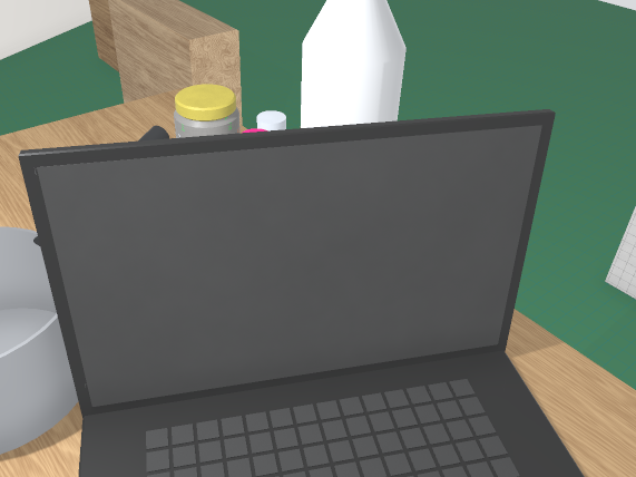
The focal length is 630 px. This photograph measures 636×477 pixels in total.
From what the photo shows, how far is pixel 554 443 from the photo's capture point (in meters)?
0.484

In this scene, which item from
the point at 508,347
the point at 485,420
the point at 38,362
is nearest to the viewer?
the point at 38,362

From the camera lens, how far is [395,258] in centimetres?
47.8

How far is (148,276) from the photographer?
1.429 feet

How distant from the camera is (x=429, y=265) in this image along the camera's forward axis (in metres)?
0.490

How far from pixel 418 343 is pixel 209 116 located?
0.307 metres

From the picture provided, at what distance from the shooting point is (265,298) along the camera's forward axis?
18.44 inches

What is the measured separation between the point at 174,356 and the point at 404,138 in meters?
0.235

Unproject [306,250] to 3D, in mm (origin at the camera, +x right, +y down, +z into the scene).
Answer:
(-8, 8, 456)

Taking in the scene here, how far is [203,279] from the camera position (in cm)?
44.7

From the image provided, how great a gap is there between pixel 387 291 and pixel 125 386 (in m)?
0.215

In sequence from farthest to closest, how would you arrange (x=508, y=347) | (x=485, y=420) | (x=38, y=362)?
(x=508, y=347), (x=485, y=420), (x=38, y=362)

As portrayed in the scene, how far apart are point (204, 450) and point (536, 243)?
2.006 metres

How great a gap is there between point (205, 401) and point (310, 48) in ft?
0.981

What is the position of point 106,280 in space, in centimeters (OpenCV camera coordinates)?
(-14.6, 2.9, 42.9)

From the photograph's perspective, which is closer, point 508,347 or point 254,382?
point 254,382

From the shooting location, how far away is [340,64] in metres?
0.500

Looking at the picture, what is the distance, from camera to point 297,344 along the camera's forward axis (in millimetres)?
499

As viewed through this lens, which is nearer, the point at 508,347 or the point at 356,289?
the point at 356,289

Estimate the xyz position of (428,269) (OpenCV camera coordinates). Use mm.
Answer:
(86, 24, 491)

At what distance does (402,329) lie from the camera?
1.696 feet

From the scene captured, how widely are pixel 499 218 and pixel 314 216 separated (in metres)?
0.147
